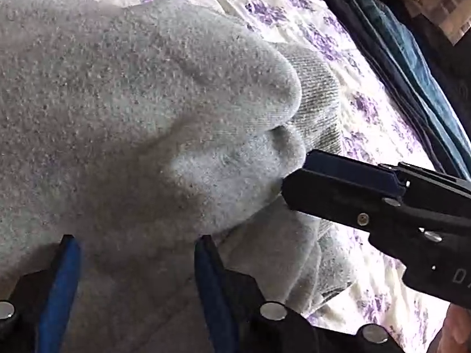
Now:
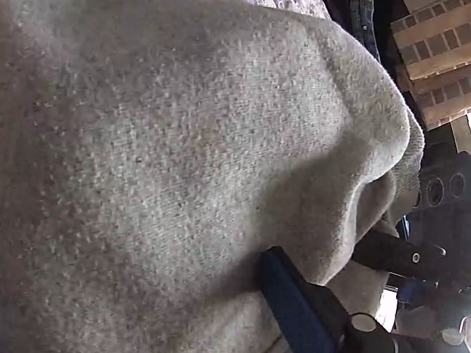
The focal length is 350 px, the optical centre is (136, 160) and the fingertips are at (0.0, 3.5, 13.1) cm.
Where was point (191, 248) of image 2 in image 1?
[1, 228]
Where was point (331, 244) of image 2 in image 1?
[175, 213]
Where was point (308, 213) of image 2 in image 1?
[135, 188]
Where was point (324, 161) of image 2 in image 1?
[151, 136]
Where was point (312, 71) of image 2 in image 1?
[123, 54]
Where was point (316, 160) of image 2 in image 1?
[138, 137]
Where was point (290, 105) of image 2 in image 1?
[84, 96]
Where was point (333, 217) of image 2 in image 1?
[164, 188]
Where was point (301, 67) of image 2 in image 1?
[101, 55]
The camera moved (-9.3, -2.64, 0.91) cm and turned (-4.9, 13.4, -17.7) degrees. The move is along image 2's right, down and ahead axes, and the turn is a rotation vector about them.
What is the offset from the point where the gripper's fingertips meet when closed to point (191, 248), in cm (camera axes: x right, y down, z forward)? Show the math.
In image 1: (1, 228)
Lens distortion: significant, but it mostly cancels in the depth
Without the rotation = (1, 228) rotated by (4.9, -13.4, 17.7) degrees = (-114, 142)
Parallax in x = -114 - 191 = -305 px
Pixels from centre = -114 - 136 = -250 px
Depth = (focal length * move right - pixels from centre * move ahead) / parallax = (350 * (-9.3) - (-250) * 0.91) / (-305) = (-3255 - (-227.5)) / (-305) = -3027.5 / (-305) = 9.9 cm
Right of the camera = (x - centre x) * depth / focal length = (191 - 136) * 9.9 / 350 = 1.6 cm
Down from the camera = (y - centre y) * depth / focal length = (248 - 160) * 9.9 / 350 = 2.5 cm
Offset = (right, down, depth) - fingertips = (1.6, 2.5, 9.9) - (0.0, 3.5, 13.1) = (1.6, -1.0, -3.2) cm
Between the fingers? maybe
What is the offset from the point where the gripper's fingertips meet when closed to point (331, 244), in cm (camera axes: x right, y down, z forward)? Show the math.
In image 1: (175, 213)
Lens distortion: too large to triangulate
Depth by eye ≈ 11.1 cm
Right of the camera ≈ 7.1 cm
Down from the camera ≈ 3.1 cm
Offset = (right, down, depth) - fingertips = (7.1, 3.1, 11.1) - (0.0, 3.5, 13.1) = (7.1, -0.4, -2.0) cm
Between the fingers? no
